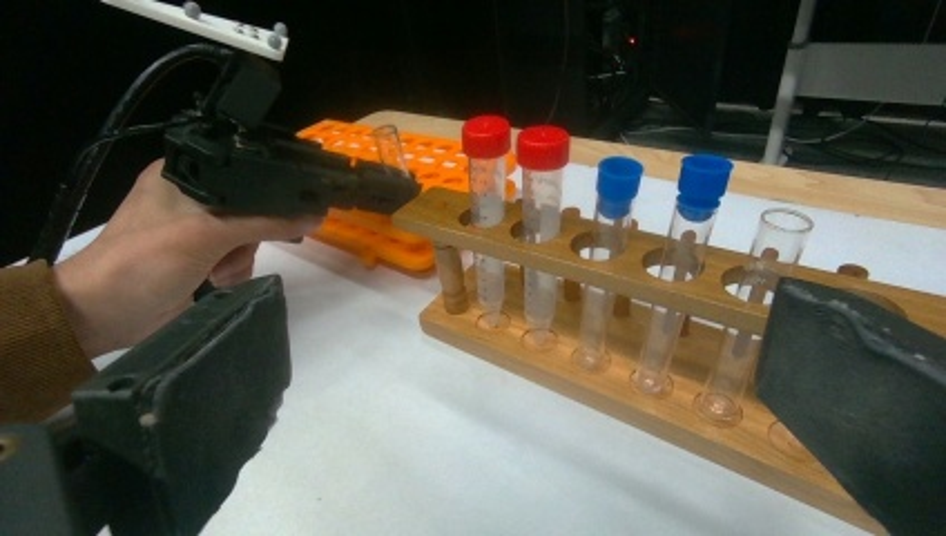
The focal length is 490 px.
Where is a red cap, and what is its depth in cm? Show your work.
Pixel: (543, 139)
Endpoints: (518, 148), (567, 148)
Span in the image = 567 - 518 = 49 px
Physical span ≈ 1.9 cm
Distance = focal length * physical span / span in the image = 490 * 1.9 / 49 = 19.0 cm
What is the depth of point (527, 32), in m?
1.46
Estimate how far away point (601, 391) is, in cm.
22.9
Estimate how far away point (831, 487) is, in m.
0.18
